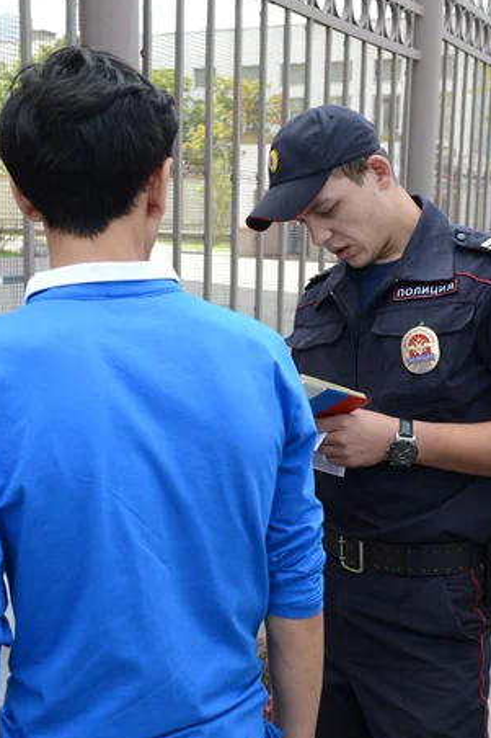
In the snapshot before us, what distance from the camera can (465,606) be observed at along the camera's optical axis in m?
2.01

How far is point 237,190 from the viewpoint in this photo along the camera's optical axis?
305 cm

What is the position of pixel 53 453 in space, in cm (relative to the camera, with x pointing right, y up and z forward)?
(-22, -10, 105)

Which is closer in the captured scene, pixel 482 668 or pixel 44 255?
pixel 482 668

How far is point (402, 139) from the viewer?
412 cm

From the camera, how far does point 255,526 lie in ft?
4.00

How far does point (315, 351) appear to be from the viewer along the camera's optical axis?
86.6 inches

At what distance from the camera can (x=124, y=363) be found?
1080 mm

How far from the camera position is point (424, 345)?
197 centimetres

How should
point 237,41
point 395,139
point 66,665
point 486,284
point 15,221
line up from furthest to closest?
point 395,139
point 237,41
point 15,221
point 486,284
point 66,665

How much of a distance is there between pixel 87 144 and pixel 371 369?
1.12 meters

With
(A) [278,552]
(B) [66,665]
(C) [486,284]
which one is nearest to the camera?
(B) [66,665]

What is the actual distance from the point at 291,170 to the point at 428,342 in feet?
1.58

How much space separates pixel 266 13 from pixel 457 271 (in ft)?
4.83

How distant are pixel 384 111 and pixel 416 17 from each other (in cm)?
48

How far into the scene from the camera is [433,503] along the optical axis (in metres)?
2.02

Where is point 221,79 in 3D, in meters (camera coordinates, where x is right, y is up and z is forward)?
(-0.08, 0.93, 2.94)

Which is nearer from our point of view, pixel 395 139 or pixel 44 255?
pixel 44 255

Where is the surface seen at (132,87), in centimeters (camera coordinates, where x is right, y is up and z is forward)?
(-14, 35, 114)

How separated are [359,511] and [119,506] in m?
1.09

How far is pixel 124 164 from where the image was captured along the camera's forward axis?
3.68ft

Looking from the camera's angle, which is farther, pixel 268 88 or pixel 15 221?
pixel 268 88

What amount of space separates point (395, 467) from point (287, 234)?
1.55m
